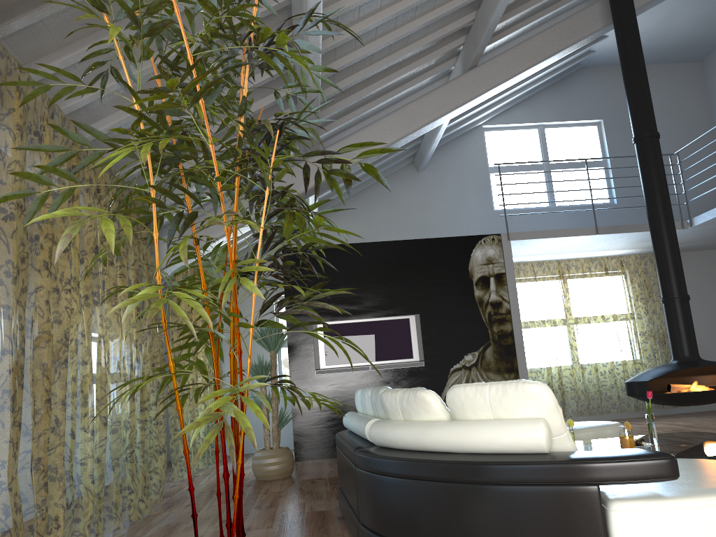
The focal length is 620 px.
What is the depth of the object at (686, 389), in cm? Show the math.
Endpoints: (672, 388), (714, 389)
Real size ≈ 38.5 cm
Size in the image = √((714 − 672)² + (389 − 388)²) = 42 px
Depth = focal length × real size / size in the image = 620 × 38.5 / 42 = 568.3 cm
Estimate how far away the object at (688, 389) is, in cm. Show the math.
Endpoints: (669, 388), (710, 388)
Real size ≈ 37.8 cm
Size in the image = 710 − 669 = 41 px
Depth = focal length × real size / size in the image = 620 × 37.8 / 41 = 571.6 cm
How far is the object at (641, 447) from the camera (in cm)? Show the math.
Endpoints: (621, 445), (652, 448)
Real size ≈ 18.1 cm
Size in the image = √((652 − 621)² + (448 − 445)²) = 31 px
Depth = focal length × real size / size in the image = 620 × 18.1 / 31 = 362.0 cm
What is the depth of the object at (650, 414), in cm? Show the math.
Endpoints: (648, 390), (653, 444)
Real size ≈ 34.2 cm
Size in the image = √((653 − 648)² + (444 − 390)²) = 54 px
Depth = focal length × real size / size in the image = 620 × 34.2 / 54 = 392.7 cm
